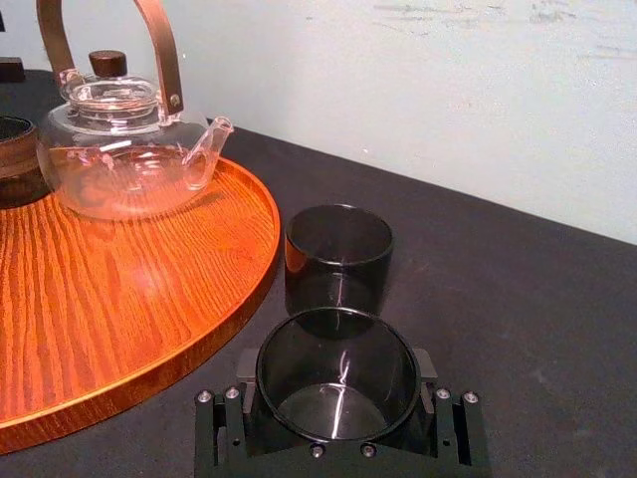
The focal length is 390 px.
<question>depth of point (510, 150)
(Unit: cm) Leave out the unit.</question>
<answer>37.9</answer>
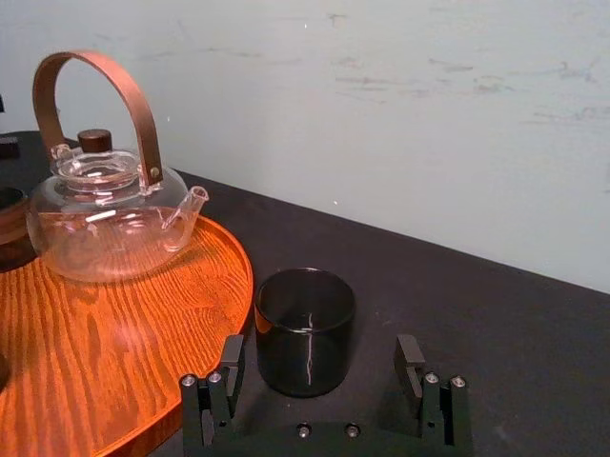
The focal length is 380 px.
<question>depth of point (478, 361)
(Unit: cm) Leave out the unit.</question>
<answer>27.7</answer>
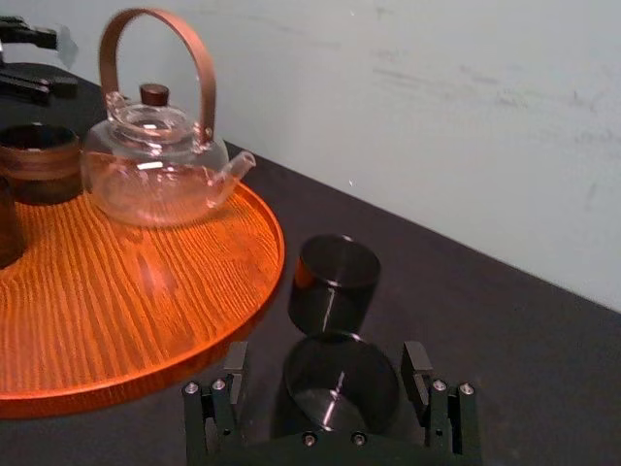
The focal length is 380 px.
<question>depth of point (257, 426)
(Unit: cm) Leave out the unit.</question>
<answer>23.7</answer>
